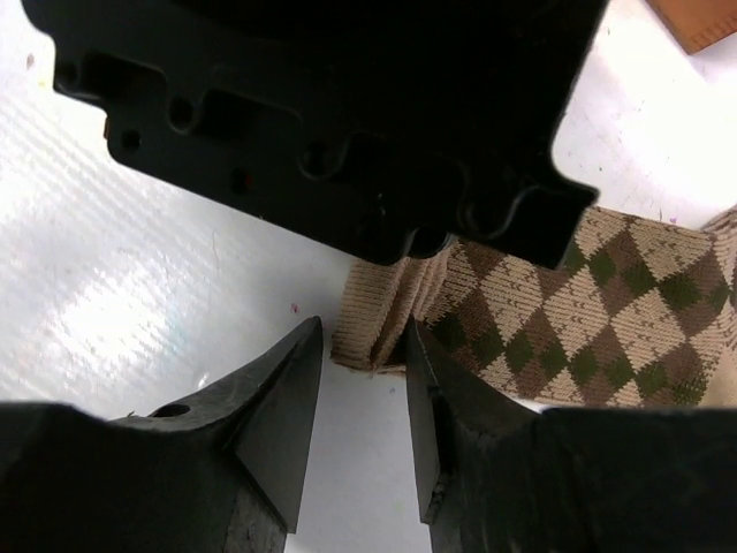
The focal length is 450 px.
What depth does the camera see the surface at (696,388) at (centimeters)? 17.9 cm.
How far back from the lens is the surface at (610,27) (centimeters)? 18.1 cm.
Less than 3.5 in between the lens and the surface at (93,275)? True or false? False.
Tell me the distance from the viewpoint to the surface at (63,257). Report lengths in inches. 5.4 in.
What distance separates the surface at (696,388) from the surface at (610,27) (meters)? 0.149 m.
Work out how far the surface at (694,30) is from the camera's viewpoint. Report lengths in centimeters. 18.2 cm.
